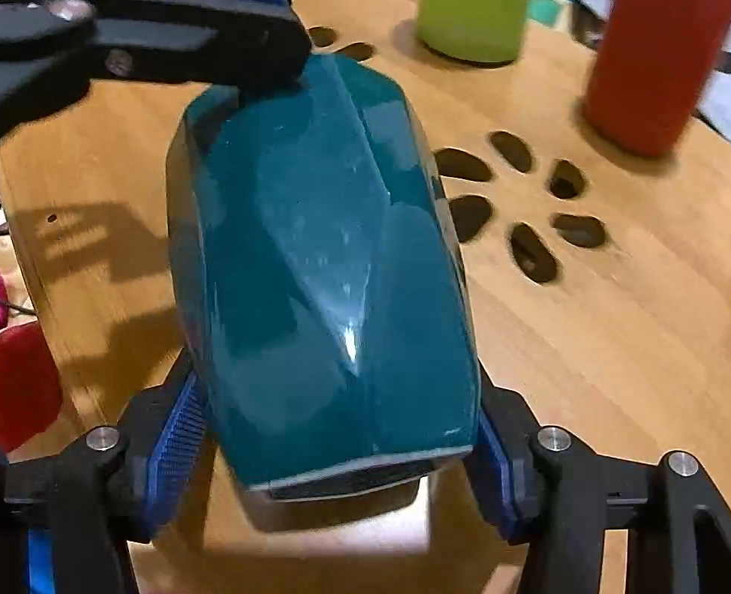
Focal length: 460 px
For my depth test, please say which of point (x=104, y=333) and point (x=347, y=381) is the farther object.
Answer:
point (x=104, y=333)
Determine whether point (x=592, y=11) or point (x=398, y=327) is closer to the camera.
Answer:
point (x=398, y=327)
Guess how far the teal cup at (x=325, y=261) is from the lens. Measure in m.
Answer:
0.075 m
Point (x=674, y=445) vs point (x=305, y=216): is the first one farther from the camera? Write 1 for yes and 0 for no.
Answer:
1
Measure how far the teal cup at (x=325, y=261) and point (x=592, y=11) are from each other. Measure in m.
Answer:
0.473 m
